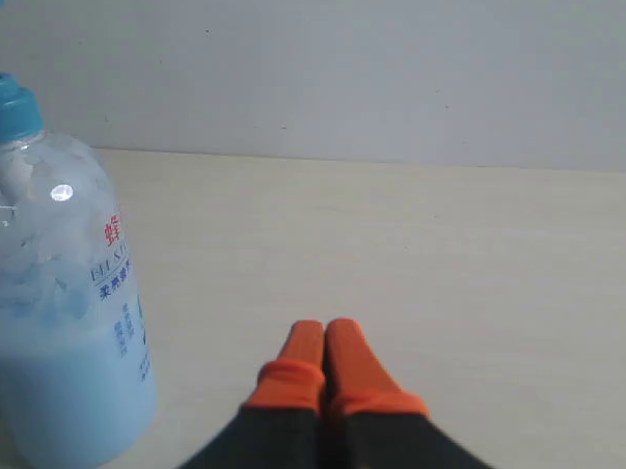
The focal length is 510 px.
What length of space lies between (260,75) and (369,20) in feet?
0.50

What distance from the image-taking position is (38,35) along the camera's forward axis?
0.66 metres

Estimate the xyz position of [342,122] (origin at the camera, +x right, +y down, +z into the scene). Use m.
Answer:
(0.039, -0.148, 0.674)

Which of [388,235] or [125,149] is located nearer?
[388,235]

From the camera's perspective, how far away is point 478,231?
0.55 meters

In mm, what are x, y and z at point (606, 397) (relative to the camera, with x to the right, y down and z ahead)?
(203, 113, 358)

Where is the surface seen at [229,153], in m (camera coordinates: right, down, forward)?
(-0.117, -0.115, 0.719)

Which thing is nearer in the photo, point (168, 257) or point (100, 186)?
point (100, 186)

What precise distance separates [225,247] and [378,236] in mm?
159

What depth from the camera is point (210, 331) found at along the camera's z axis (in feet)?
1.36

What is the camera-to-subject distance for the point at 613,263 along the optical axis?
498 mm

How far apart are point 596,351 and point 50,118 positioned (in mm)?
720

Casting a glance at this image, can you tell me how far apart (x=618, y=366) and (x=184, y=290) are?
352mm

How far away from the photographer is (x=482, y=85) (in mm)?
624

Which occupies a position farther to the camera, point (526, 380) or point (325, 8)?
point (325, 8)

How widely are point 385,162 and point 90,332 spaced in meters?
0.50

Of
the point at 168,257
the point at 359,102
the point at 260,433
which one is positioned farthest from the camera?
the point at 359,102

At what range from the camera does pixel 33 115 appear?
0.24 meters

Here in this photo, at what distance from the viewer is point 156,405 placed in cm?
35.0

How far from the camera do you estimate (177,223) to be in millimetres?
562

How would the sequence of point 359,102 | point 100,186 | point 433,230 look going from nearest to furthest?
point 100,186, point 433,230, point 359,102

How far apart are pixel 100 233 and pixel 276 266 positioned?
9.77 inches

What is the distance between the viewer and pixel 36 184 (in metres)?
0.24
